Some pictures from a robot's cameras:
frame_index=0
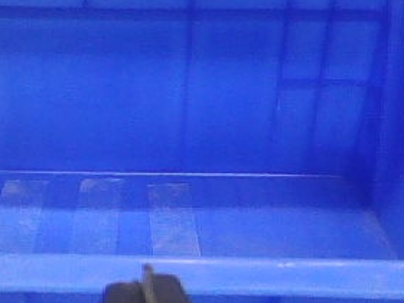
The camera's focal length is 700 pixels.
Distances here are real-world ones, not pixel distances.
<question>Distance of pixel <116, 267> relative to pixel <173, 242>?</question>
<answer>Approx. 0.252 m</answer>
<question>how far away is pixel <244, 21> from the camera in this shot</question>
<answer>Approx. 0.441 m</answer>
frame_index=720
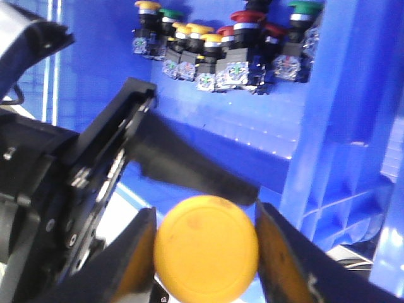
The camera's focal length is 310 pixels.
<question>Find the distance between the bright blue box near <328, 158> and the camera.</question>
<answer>Approx. 0.170 m</answer>
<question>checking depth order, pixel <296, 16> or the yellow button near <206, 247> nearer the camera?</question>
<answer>The yellow button near <206, 247></answer>
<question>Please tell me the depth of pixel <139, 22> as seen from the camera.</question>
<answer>Approx. 0.523 m</answer>
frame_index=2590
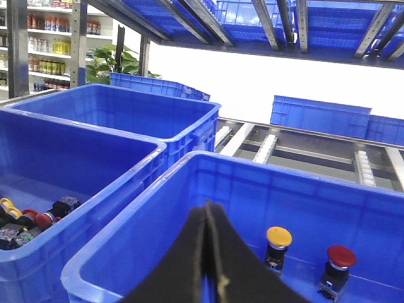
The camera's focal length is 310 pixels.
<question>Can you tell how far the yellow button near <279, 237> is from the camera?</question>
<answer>Approx. 0.445 m</answer>
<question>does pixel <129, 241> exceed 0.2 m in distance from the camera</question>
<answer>Yes</answer>
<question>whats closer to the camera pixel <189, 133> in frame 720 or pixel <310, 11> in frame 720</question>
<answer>Pixel <310, 11> in frame 720</answer>
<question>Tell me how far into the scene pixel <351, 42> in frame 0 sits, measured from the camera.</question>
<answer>Approx. 0.454 m</answer>
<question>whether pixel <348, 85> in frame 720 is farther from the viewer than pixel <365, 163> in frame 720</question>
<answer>No</answer>
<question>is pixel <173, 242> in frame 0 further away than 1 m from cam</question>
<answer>No</answer>
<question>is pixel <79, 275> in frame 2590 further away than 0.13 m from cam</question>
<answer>Yes</answer>
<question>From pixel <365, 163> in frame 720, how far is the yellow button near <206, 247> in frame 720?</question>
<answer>Approx. 0.162 m</answer>
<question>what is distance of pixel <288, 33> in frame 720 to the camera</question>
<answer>Approx. 0.325 m</answer>
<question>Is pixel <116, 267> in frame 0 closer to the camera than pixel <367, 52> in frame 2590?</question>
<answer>Yes</answer>
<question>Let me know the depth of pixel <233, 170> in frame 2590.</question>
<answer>Approx. 0.482 m</answer>
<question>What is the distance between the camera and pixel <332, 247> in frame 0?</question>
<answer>Approx. 0.436 m</answer>
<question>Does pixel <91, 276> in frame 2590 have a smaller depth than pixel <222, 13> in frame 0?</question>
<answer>Yes</answer>
